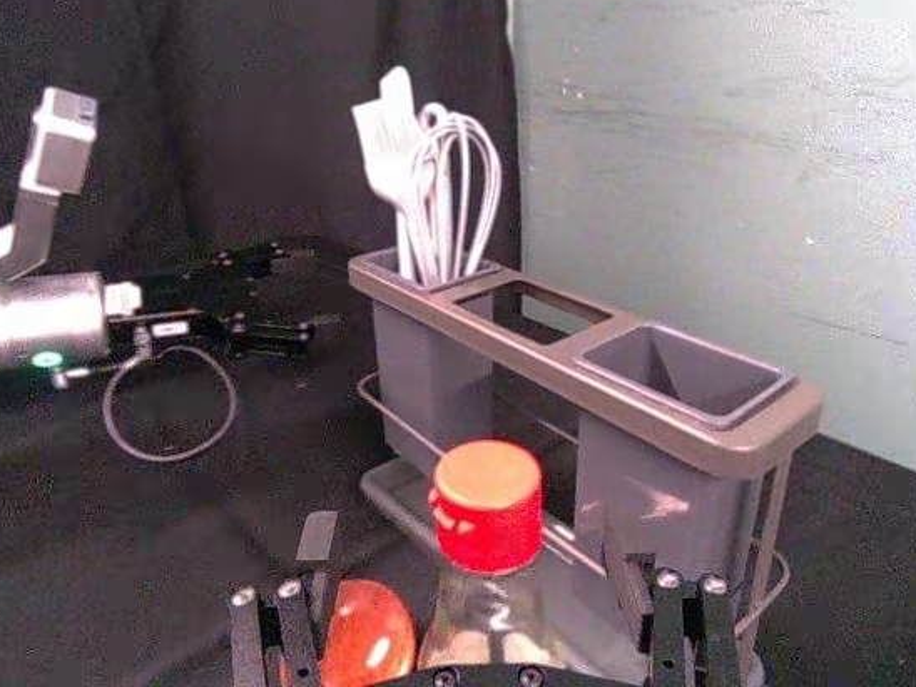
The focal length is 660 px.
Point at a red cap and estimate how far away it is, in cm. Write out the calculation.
Position in the image: (485, 498)
Opposite edges: (485, 440), (485, 572)
Apparent size = 572 − 440 = 132 px
Real size ≈ 3.5 cm
Depth = focal length × real size ÷ apparent size = 660 × 3.5 ÷ 132 = 17.5 cm
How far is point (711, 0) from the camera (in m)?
0.743
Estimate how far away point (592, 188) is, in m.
0.948
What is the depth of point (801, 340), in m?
0.778
